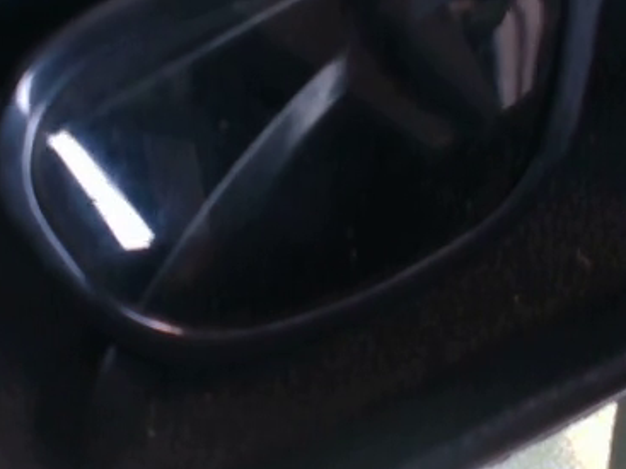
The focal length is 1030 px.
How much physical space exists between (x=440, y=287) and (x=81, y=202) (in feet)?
0.110

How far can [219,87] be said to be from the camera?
0.299ft

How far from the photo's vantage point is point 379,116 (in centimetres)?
9.5

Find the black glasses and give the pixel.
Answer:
[336, 120]

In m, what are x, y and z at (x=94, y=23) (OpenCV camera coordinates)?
(-0.019, -0.018, 0.088)

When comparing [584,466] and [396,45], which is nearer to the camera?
[396,45]

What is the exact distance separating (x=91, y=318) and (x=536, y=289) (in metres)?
0.041

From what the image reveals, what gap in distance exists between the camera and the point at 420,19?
93 millimetres

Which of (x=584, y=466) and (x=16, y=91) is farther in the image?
(x=584, y=466)

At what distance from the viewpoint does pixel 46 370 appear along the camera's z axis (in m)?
0.089

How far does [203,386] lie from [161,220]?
0.015 m

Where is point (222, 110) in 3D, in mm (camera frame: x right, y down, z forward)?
(-8, -11, 92)

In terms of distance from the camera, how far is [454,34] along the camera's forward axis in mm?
94

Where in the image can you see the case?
(336, 445)

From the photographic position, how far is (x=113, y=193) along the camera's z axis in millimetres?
91

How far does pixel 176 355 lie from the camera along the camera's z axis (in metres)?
0.092

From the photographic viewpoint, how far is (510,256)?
9.8 centimetres

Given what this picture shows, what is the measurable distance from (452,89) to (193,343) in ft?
0.109
